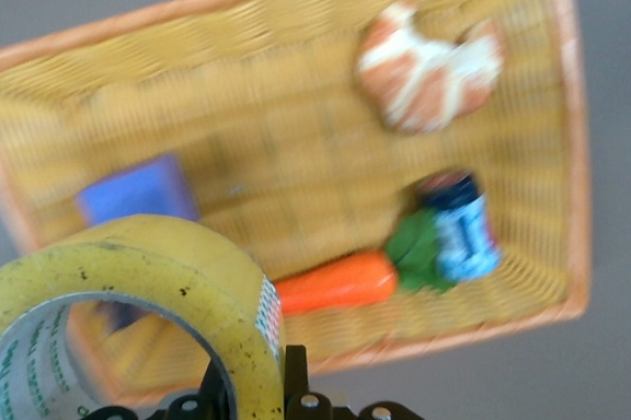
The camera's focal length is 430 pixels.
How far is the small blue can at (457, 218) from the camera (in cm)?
34.1
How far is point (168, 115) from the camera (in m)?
0.34
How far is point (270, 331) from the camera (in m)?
0.13
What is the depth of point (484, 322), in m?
0.34
